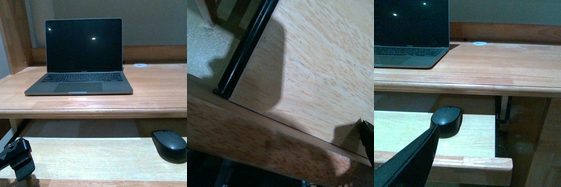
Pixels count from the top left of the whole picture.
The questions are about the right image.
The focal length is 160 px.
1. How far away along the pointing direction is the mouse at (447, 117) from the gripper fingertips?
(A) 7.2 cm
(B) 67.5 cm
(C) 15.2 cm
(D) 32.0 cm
C
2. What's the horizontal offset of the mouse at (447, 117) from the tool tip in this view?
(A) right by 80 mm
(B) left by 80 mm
B
